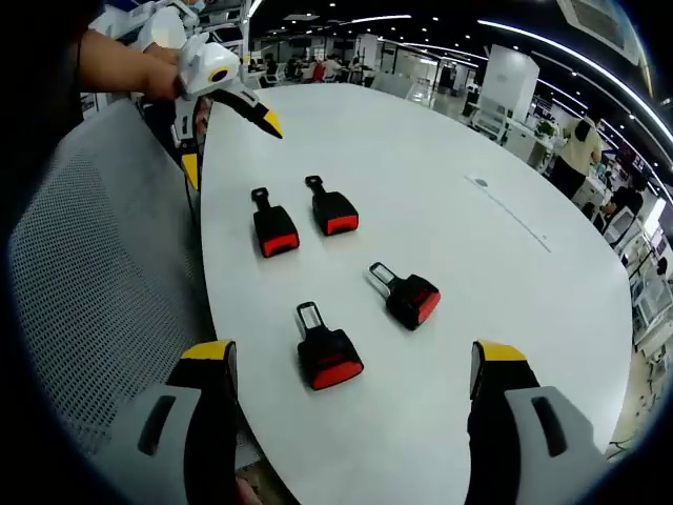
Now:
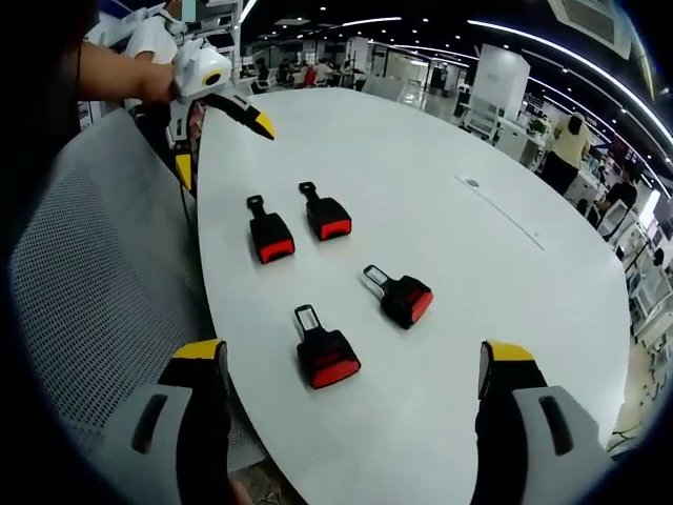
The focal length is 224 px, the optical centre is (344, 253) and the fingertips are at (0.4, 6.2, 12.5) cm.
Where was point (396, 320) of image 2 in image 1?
[402, 320]
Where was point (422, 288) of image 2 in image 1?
[429, 288]
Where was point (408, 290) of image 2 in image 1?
[415, 290]
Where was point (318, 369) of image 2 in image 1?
[320, 370]
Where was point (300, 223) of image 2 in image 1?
[305, 217]
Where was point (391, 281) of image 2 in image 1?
[398, 280]
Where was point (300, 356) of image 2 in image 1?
[300, 355]
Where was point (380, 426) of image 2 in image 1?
[378, 431]
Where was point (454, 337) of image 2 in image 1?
[460, 339]
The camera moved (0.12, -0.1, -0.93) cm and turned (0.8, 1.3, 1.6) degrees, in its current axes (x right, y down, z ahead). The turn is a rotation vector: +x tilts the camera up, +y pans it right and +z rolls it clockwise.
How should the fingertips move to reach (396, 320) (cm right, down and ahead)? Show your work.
In image 1: (402, 320)
Lens distortion: small
Without the rotation = (402, 320) rotated by (-0.8, -1.3, -1.6) degrees = (399, 321)
Parallax in x = 399 − 396 = 3 px, too small to triangulate
Depth by eye ≈ 24.9 cm
Right of the camera ≈ 6.2 cm
Down from the camera ≈ 7.9 cm
From the fingertips = (right, down, depth) − fingertips = (6.2, 7.9, 24.9) − (0.4, 6.2, 12.5) = (5.8, 1.7, 12.4) cm
Would closing now pinch that exact spot? no
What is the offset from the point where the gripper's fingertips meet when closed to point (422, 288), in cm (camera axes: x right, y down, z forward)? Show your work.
In image 1: (429, 288)
Lens distortion: small
Without the rotation = (429, 288) rotated by (-0.8, -1.3, -1.6) degrees = (424, 289)
Parallax in x = 424 − 422 = 2 px, too small to triangulate
Depth by eye ≈ 25.4 cm
Right of the camera ≈ 9.4 cm
Down from the camera ≈ 4.3 cm
From the fingertips = (right, down, depth) − fingertips = (9.4, 4.3, 25.4) − (0.4, 6.2, 12.5) = (9.0, -1.9, 12.9) cm
Would closing now pinch that exact spot? no
